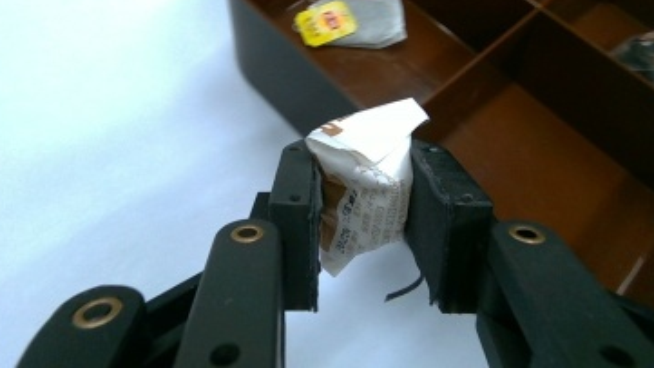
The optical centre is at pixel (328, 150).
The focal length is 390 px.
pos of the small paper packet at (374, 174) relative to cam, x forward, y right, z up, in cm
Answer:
(8.4, 1.0, -0.5)
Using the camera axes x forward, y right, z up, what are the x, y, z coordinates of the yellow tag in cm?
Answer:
(23.6, -0.1, 7.7)
